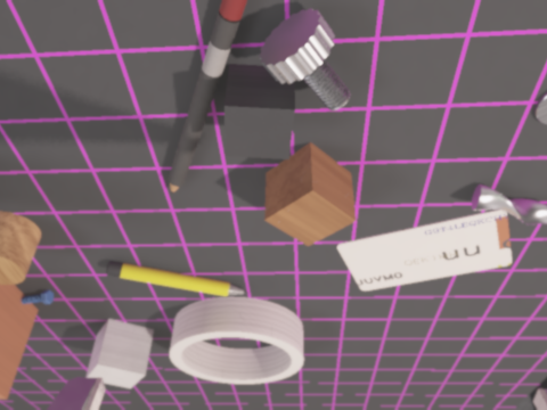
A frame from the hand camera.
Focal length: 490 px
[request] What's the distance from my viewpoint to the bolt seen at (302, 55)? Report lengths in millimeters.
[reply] 151mm.
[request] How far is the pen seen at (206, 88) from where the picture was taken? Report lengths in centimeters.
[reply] 18.0cm.
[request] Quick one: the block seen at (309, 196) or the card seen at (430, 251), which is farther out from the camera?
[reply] The card.
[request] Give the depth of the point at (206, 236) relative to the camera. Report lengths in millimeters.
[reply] 266mm.
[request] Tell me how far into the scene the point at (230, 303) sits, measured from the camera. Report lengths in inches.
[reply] 12.4in.
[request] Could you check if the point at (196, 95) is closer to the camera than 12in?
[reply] Yes.
